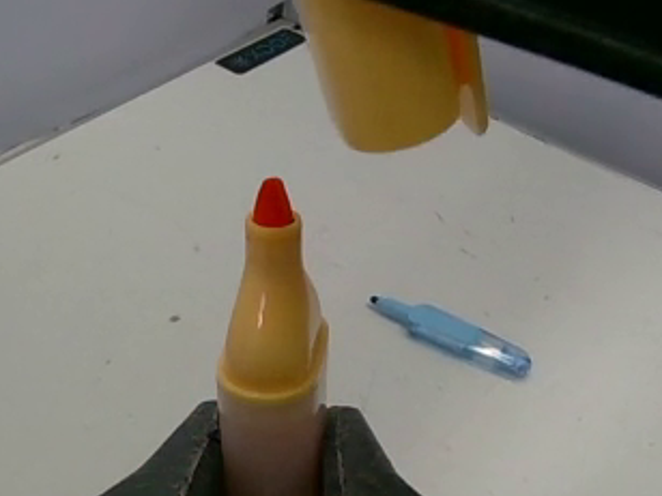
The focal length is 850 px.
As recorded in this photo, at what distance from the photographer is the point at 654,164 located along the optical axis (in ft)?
2.58

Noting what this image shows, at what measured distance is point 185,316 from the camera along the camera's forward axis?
563 millimetres

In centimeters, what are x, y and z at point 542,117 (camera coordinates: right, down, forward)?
(20.2, -12.4, 82.8)

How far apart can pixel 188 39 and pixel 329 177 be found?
245 millimetres

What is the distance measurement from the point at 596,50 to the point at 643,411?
507 millimetres

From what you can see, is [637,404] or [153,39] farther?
[153,39]

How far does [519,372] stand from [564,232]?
17.0cm

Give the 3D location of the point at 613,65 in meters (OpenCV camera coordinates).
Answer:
(0.028, -0.018, 0.085)

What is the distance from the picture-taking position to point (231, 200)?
0.66 metres

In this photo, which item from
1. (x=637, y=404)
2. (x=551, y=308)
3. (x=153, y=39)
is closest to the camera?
(x=637, y=404)

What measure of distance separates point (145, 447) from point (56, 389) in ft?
0.23

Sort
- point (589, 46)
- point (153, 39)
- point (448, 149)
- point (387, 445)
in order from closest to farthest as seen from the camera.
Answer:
1. point (589, 46)
2. point (387, 445)
3. point (448, 149)
4. point (153, 39)

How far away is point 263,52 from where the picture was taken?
84.9 centimetres

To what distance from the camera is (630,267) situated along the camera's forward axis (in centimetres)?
65.5

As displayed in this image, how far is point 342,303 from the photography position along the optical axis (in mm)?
589

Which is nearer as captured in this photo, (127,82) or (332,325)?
(332,325)

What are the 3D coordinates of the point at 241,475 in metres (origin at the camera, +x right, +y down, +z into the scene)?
(-0.013, 0.034, 0.122)

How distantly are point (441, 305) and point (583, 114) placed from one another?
0.31m

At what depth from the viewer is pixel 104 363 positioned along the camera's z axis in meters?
0.52

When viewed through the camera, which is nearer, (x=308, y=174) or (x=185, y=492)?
(x=185, y=492)

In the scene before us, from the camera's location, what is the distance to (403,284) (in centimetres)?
61.0

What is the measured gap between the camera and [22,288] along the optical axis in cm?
56.5

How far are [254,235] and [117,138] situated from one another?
2.085 feet
